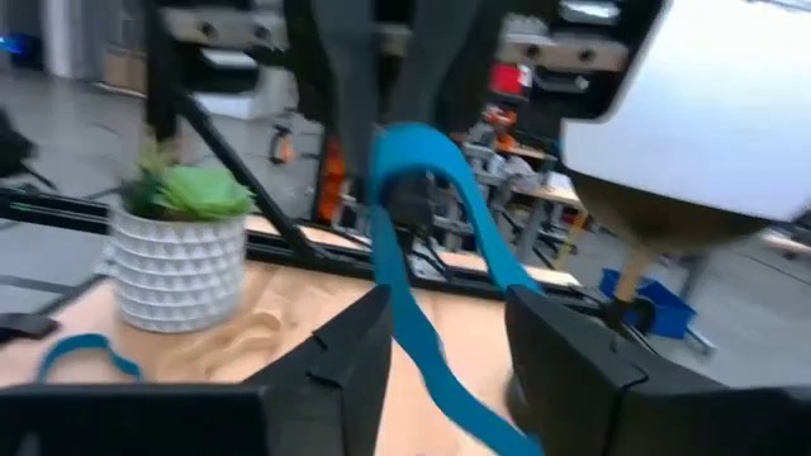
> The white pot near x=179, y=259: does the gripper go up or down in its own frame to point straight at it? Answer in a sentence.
In gripper coordinates, the vertical direction toward the white pot near x=179, y=259 is down.
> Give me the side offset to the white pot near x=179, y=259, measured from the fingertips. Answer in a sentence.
To be in line with the white pot near x=179, y=259, the fingertips should slide 23.7 centimetres left.
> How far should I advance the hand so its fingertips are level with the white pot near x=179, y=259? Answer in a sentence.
For the fingertips to be even with the white pot near x=179, y=259, the arm must advance 27.2 centimetres.
